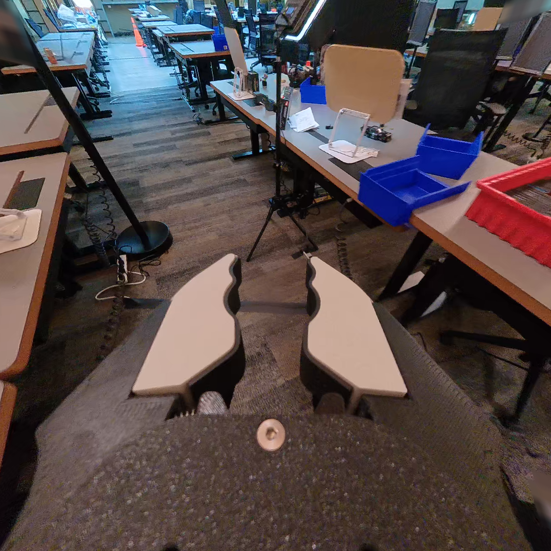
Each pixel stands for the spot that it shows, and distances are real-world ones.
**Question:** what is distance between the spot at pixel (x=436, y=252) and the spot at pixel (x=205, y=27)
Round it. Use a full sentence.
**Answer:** As the crow flies, the spot at pixel (x=436, y=252) to the spot at pixel (x=205, y=27) is 4.72 metres.

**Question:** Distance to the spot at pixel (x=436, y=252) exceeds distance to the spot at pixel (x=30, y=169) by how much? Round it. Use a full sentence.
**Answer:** Behind the spot at pixel (x=30, y=169), at a greater camera distance, sits the spot at pixel (x=436, y=252), by 0.60 metres.

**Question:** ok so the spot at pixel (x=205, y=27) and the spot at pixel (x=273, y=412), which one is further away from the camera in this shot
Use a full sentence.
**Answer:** Seen from the camera, of the spot at pixel (x=205, y=27) and the spot at pixel (x=273, y=412) the further one is the spot at pixel (x=205, y=27).

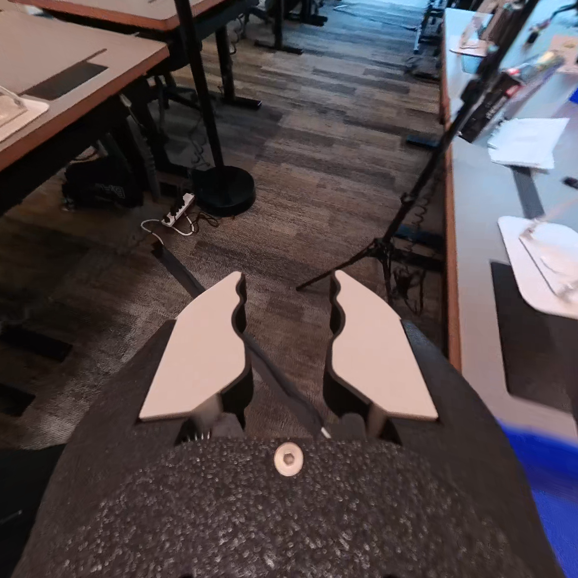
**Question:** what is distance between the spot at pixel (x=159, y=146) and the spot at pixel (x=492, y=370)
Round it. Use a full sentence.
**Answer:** As the crow flies, the spot at pixel (x=159, y=146) to the spot at pixel (x=492, y=370) is 1.87 metres.

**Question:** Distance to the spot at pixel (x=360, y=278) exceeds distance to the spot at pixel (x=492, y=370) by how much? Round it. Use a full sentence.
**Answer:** Behind the spot at pixel (x=492, y=370), at a greater camera distance, sits the spot at pixel (x=360, y=278), by 0.92 metres.

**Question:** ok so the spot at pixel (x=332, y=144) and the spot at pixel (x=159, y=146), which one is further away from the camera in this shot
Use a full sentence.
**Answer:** Seen from the camera, of the spot at pixel (x=332, y=144) and the spot at pixel (x=159, y=146) the further one is the spot at pixel (x=332, y=144).

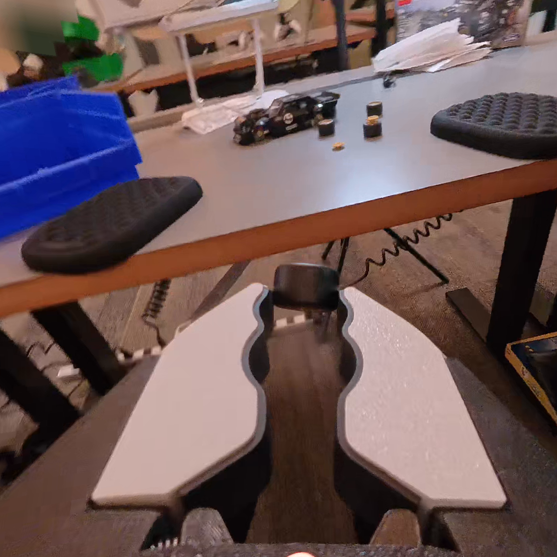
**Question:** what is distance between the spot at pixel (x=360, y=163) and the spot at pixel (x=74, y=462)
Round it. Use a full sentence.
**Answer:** As the crow flies, the spot at pixel (x=360, y=163) to the spot at pixel (x=74, y=462) is 0.41 metres.

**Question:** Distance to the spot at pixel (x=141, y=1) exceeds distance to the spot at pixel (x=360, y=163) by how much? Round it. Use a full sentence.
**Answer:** Behind the spot at pixel (x=360, y=163), at a greater camera distance, sits the spot at pixel (x=141, y=1), by 0.23 metres.

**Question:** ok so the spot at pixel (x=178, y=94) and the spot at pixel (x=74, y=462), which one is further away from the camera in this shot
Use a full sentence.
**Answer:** Seen from the camera, of the spot at pixel (x=178, y=94) and the spot at pixel (x=74, y=462) the further one is the spot at pixel (x=178, y=94).

